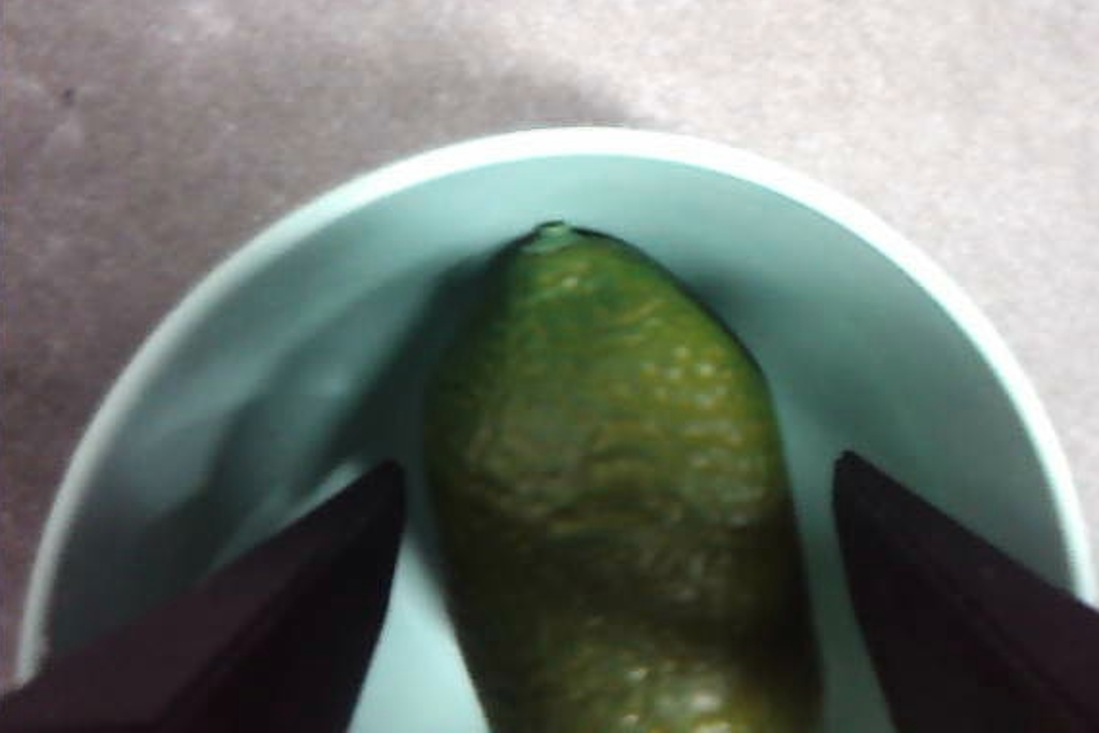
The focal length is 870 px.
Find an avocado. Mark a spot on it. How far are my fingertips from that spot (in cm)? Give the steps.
Where the fingertips would meet: at (629, 482), depth ~ 12.3 cm
Avocado: at (614, 474), depth ~ 10.5 cm
Ahead = object depth - fingertip depth = 10.5 - 12.3 = -1.8 cm
Right of the fingertips ~ -0.2 cm
Down from the fingertips ~ -0.5 cm
Distance = sqrt(ahead**2 + right**2 + down**2) = sqrt((-1.8)**2 + (-0.2)**2 + (-0.5)**2) = 1.9 cm
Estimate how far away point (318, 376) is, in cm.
13.2
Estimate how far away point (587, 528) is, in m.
0.103
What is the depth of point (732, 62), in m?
0.167
